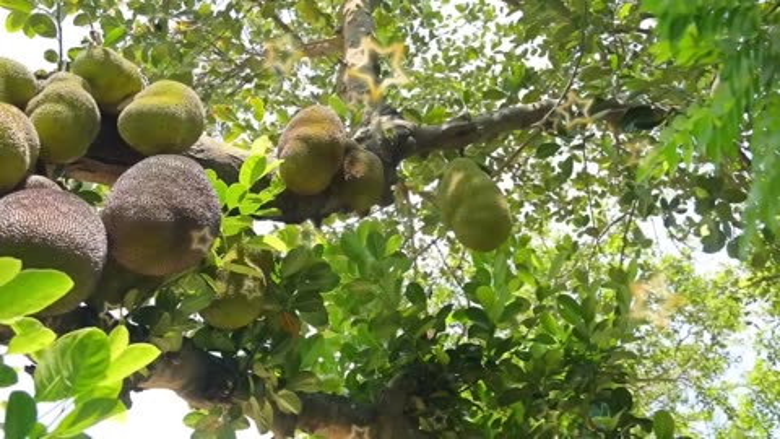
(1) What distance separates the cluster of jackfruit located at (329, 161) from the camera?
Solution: 3.98 metres.
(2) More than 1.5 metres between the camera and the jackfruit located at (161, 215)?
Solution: Yep.
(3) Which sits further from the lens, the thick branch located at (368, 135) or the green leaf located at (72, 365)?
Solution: The thick branch.
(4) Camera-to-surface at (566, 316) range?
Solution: 4.01 metres.
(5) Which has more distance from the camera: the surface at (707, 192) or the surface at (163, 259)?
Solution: The surface at (707, 192).
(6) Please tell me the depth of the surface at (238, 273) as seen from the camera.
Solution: 3.57 metres.
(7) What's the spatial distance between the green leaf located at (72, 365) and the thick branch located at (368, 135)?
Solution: 2.04 metres.
